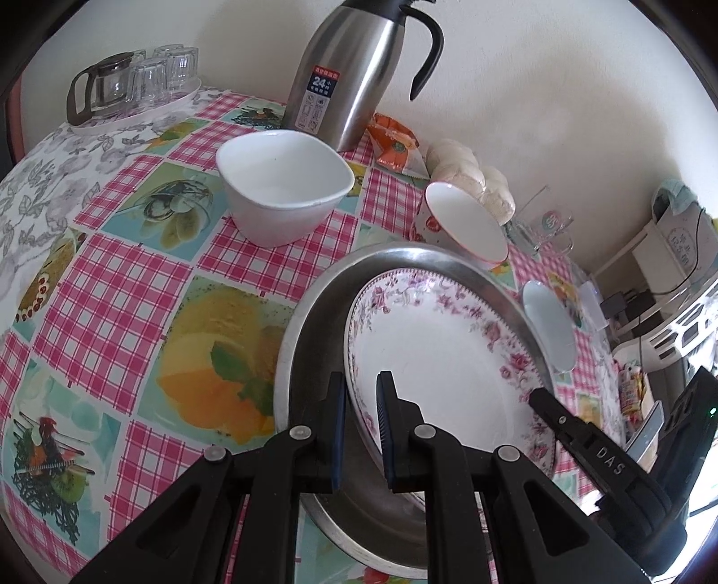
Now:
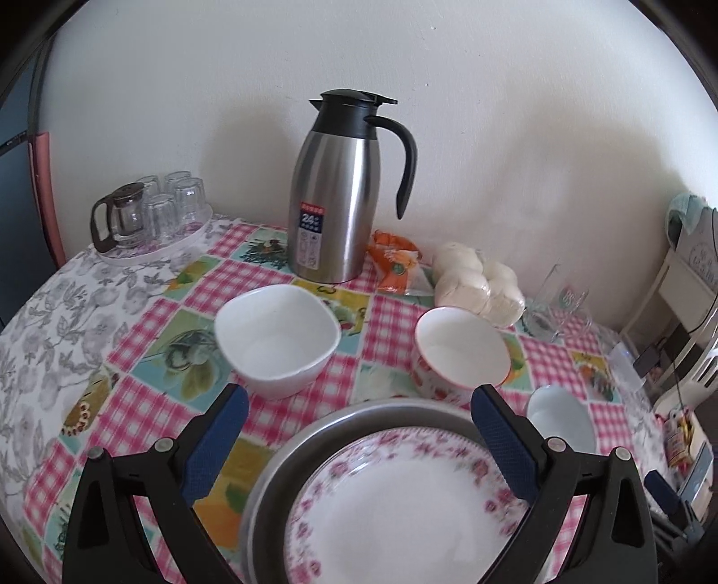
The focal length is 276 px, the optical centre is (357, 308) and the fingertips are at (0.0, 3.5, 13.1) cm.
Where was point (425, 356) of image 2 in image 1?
[435, 216]
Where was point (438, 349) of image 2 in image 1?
[446, 213]
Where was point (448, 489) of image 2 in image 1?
[464, 349]
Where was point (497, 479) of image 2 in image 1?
[509, 344]
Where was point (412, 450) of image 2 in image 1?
[435, 300]
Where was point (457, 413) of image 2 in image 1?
[474, 269]
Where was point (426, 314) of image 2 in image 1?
[434, 183]
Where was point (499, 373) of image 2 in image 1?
[499, 253]
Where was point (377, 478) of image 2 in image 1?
[404, 323]
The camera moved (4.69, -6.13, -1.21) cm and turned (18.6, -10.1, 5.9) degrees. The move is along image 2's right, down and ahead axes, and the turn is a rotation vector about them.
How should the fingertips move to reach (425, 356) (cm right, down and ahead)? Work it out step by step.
In image 1: (435, 216)
Lens distortion: too large to triangulate
Estimated depth ≈ 24.9 cm
Right of the camera ≈ 6.3 cm
Down from the camera ≈ 4.4 cm
Offset = (right, down, depth) − fingertips = (6.3, 4.4, 24.9) − (0.0, 3.5, 13.1) = (6.3, 0.9, 11.8) cm
Between the fingers? no
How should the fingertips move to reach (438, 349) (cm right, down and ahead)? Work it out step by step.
In image 1: (446, 213)
Lens distortion: too large to triangulate
Estimated depth ≈ 32.8 cm
Right of the camera ≈ 9.9 cm
Down from the camera ≈ 5.0 cm
Offset = (right, down, depth) − fingertips = (9.9, 5.0, 32.8) − (0.0, 3.5, 13.1) = (9.9, 1.5, 19.7) cm
Between the fingers? no
